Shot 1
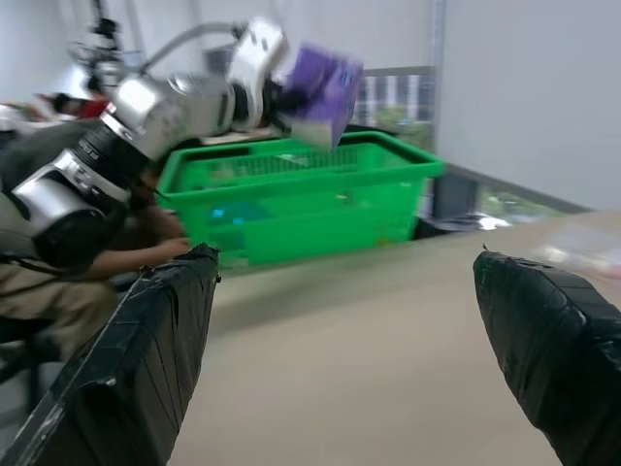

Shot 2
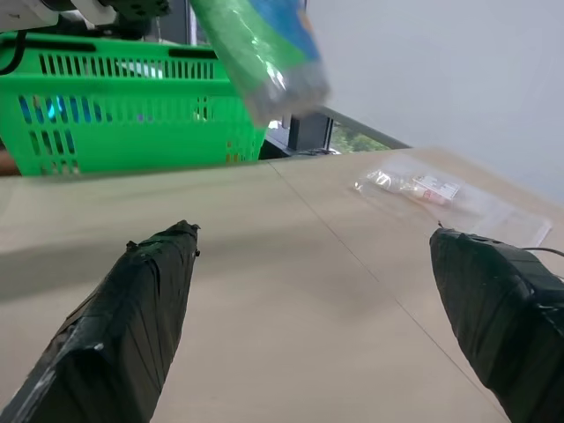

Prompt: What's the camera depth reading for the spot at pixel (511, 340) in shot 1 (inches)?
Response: 3.2

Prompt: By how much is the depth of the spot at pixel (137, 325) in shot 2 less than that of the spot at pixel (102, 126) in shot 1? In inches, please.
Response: 10.7

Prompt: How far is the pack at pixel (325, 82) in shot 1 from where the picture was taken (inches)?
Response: 16.2

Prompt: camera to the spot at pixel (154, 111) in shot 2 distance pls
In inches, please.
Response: 16.8

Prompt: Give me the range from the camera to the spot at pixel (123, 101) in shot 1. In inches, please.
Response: 12.7

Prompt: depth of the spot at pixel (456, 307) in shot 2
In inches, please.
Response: 3.4

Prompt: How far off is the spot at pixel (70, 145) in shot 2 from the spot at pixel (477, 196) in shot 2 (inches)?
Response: 20.9

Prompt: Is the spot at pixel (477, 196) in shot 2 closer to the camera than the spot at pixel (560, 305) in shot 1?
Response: No.

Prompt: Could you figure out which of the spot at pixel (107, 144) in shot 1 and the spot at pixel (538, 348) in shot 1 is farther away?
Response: spot at pixel (107, 144) in shot 1

